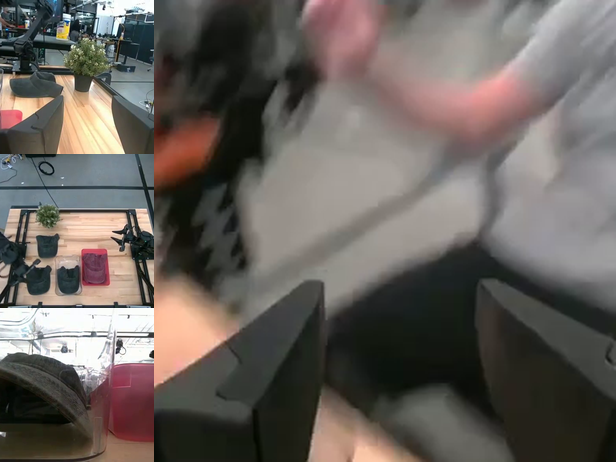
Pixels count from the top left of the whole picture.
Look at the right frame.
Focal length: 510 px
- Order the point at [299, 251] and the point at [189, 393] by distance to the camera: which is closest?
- the point at [189, 393]
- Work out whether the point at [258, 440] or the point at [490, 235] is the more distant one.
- the point at [490, 235]
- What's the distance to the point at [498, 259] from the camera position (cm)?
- 68.3 cm
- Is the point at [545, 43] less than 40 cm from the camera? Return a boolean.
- false
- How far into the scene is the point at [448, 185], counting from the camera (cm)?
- 205.1 cm
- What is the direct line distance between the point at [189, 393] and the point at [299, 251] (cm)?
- 164.0 cm
